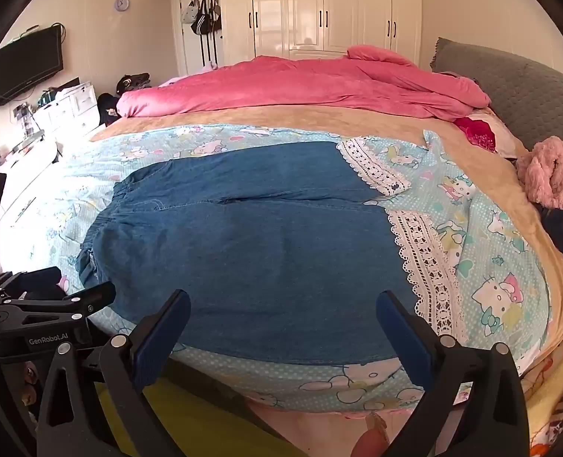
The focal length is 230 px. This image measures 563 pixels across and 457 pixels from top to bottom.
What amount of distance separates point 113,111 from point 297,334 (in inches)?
85.79

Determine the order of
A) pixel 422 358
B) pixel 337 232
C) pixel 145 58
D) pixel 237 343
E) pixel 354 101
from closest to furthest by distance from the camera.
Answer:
pixel 422 358 → pixel 237 343 → pixel 337 232 → pixel 354 101 → pixel 145 58

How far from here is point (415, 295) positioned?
201 mm

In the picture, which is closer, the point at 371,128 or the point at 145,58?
the point at 371,128

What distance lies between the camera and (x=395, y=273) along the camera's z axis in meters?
0.226

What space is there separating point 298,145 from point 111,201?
1.347 feet

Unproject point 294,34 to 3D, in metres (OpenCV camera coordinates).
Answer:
(0.139, -2.226, 1.908)

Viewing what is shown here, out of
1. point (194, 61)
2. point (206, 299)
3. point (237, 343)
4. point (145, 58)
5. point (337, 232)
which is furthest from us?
point (194, 61)

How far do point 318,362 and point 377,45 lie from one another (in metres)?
2.992

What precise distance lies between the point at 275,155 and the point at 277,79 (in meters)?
0.540

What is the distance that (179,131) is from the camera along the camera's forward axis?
60.6 centimetres

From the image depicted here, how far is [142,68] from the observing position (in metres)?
1.921

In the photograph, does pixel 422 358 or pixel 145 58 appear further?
pixel 145 58

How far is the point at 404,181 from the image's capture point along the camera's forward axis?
338mm

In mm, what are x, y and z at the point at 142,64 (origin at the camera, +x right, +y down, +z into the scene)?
(-1735, -2044, 1886)

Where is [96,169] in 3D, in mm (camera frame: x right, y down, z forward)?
(-532, -170, 479)

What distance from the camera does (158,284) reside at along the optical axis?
0.228 m

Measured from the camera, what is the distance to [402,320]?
0.080 m

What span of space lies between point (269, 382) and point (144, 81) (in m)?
2.803

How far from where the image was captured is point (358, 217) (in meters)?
0.290

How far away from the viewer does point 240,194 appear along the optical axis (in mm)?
314

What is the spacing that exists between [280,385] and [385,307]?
166 mm

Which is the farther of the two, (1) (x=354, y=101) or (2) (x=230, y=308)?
(1) (x=354, y=101)
